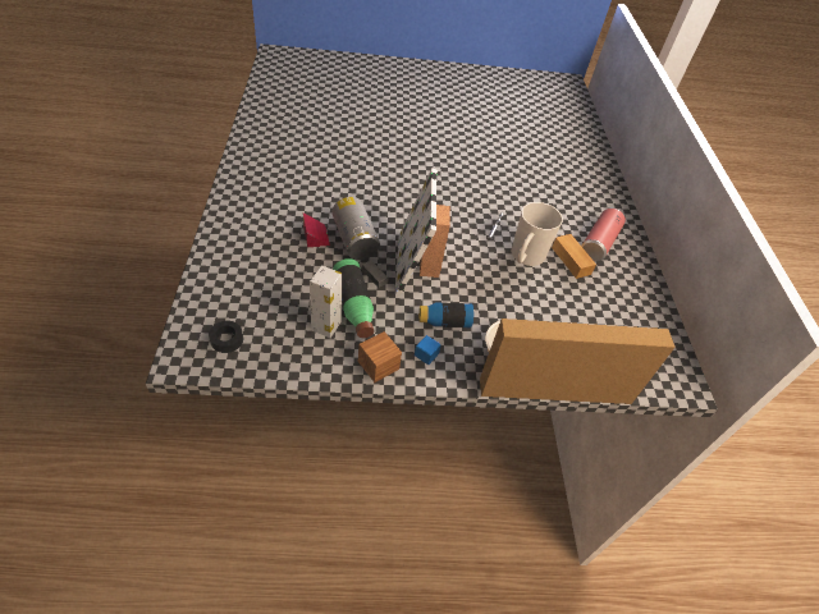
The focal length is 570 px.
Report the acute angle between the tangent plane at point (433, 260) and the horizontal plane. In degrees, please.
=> Approximately 90°.
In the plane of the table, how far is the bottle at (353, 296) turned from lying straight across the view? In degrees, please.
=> Approximately 73°.
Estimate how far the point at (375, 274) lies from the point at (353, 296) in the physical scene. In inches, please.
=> Approximately 4.0 inches.
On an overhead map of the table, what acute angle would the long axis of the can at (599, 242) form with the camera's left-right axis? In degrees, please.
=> Approximately 58°.
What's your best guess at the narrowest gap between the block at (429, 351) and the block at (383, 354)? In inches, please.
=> Approximately 1.5 inches.
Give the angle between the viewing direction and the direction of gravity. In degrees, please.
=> Approximately 41°.
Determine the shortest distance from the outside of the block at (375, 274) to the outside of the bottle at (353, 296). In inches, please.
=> Approximately 0.6 inches.
